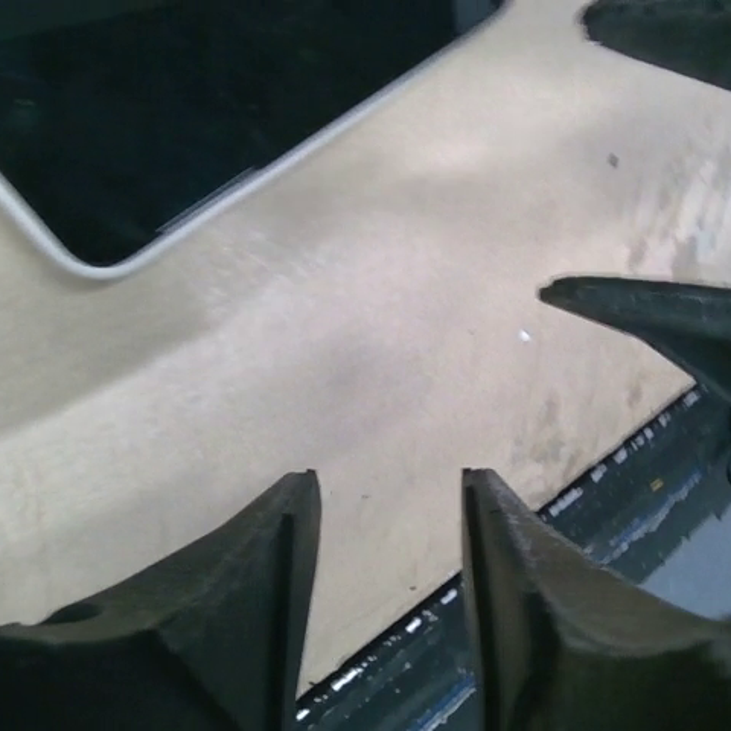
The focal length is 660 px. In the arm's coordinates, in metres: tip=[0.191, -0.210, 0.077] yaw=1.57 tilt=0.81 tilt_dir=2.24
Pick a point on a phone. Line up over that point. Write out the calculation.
Phone: pixel (119, 110)
Where the gripper would land: (253, 390)
Error right in the image ≈ -0.032 m
Error up in the image ≈ 0.078 m
Image right, in the arm's axes = (cos(yaw), sin(yaw)) = (cos(1.57), sin(1.57)) = (0.001, 1.000)
Image up, in the arm's axes = (-sin(yaw), cos(yaw)) = (-1.000, 0.001)
Move = error right · image right + error up · image up = -0.032 · (0.001, 1.000) + 0.078 · (-1.000, 0.001) = (-0.078, -0.032) m
New position = tip + move = (0.191, -0.210) + (-0.078, -0.032) = (0.113, -0.242) m
Length of the move = √((-0.078)² + (-0.032)²) = 0.084 m
Lined up before moving (within 0.02 m)? 0.084 ≥ 0.02, so no
